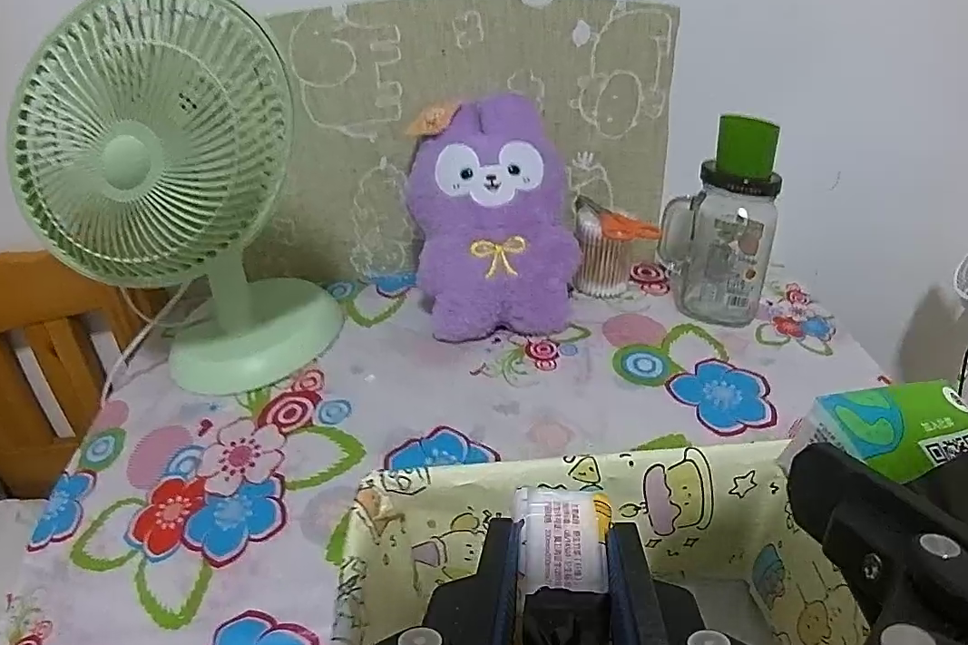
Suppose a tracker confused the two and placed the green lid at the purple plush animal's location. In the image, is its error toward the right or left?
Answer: left
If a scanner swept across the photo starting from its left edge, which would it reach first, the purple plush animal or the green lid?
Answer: the purple plush animal
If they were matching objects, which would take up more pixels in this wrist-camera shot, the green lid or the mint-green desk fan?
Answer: the mint-green desk fan
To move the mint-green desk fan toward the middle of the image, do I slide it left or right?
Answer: right
